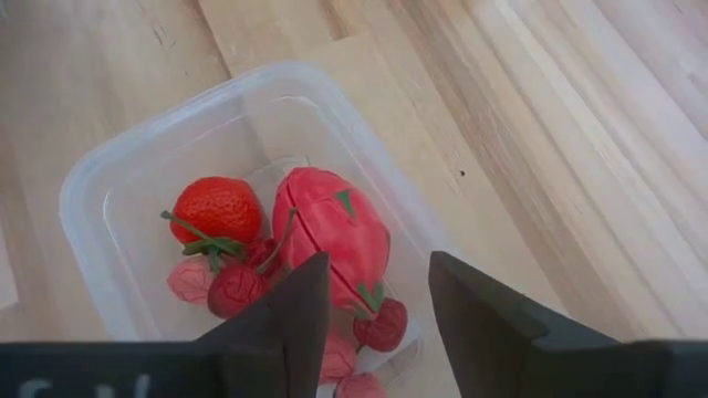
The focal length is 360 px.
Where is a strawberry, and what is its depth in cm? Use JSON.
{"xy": [379, 333], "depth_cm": 15.8}
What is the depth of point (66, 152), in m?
0.198
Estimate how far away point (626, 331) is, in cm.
19.0
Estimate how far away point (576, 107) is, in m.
0.228
